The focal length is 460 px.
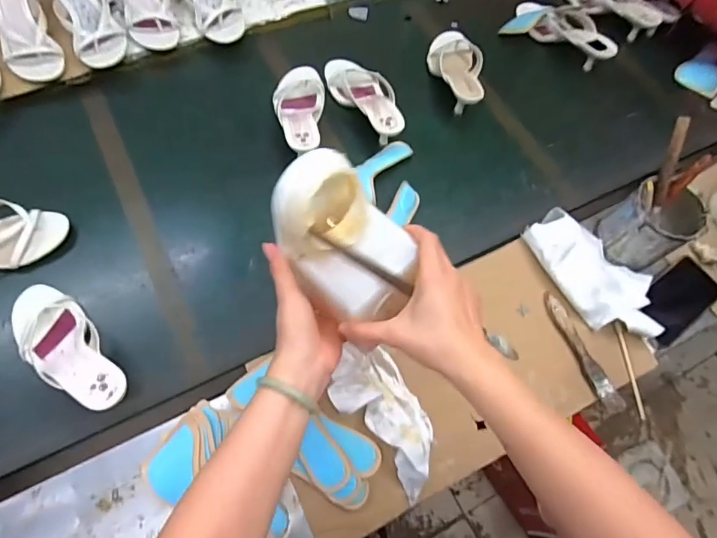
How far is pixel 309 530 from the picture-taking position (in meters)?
0.544

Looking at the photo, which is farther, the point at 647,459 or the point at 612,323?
the point at 647,459

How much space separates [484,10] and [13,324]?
1.073m

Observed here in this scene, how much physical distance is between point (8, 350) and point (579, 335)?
79.2cm

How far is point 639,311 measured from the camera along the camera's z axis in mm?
655

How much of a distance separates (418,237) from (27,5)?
2.923ft

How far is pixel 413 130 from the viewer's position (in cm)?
84.0

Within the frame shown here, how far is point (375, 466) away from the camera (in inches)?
22.30

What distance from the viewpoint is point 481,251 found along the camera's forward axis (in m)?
0.748

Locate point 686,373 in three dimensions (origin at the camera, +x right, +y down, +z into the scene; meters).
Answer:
(1.040, 0.330, 1.513)

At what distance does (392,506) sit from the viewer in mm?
557

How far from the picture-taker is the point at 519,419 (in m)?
0.359

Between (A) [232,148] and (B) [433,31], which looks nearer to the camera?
(A) [232,148]

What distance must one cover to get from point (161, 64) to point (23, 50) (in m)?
0.231

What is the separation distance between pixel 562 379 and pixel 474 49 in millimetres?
656

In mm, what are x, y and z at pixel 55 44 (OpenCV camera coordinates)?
(-547, -404, 808)

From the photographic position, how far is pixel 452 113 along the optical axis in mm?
881

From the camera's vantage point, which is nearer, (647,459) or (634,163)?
(634,163)

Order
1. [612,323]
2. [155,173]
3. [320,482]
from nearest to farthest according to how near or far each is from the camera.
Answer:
[320,482]
[612,323]
[155,173]

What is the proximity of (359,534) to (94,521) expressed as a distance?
0.305 metres

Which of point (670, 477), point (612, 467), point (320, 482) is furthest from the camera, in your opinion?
point (670, 477)

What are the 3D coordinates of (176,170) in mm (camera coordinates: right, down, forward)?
(-319, -173, 797)

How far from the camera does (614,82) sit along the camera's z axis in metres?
0.979
